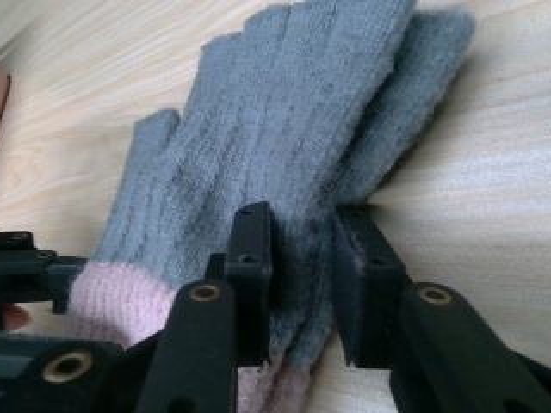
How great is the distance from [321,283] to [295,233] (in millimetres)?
14

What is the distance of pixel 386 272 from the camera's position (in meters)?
0.068

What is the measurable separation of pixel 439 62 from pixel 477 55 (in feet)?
0.050

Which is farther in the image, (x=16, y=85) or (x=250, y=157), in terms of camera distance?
(x=16, y=85)

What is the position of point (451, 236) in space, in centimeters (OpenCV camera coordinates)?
(4.4, 0.7, 9.4)

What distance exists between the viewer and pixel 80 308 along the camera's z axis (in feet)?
0.421

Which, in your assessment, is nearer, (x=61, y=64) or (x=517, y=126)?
(x=517, y=126)

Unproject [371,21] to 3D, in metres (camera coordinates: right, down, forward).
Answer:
(0.023, -0.045, 0.091)

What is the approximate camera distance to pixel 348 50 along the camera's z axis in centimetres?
9.4

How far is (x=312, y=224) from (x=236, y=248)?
0.95 inches

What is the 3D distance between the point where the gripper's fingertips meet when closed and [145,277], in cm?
4.9

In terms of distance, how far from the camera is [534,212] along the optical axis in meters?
0.085

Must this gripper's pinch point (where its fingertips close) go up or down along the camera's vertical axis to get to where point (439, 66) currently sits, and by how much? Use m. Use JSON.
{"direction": "up", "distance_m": 0.039}

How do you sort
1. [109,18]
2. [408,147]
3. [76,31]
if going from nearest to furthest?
[408,147]
[109,18]
[76,31]

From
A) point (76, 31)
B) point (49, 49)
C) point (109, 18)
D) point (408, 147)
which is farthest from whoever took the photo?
point (49, 49)

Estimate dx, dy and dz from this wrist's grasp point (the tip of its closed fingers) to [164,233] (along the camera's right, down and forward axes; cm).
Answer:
(-3.9, 0.2, 0.4)

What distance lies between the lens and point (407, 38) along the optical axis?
92mm

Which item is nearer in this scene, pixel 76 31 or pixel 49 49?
pixel 76 31

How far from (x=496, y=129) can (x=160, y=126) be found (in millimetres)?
112

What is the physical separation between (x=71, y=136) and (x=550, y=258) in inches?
10.40

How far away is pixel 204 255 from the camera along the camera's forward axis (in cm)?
10.6

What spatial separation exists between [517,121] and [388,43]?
3.7cm

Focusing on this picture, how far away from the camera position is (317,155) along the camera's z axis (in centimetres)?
9.2

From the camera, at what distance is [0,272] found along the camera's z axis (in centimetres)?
13.6

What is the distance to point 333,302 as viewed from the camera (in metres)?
0.089

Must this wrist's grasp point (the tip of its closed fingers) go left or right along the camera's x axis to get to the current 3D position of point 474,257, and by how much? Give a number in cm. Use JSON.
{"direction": "right", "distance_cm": 4.3}

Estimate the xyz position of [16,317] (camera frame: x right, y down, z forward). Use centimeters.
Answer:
(-11.9, 5.1, 16.6)
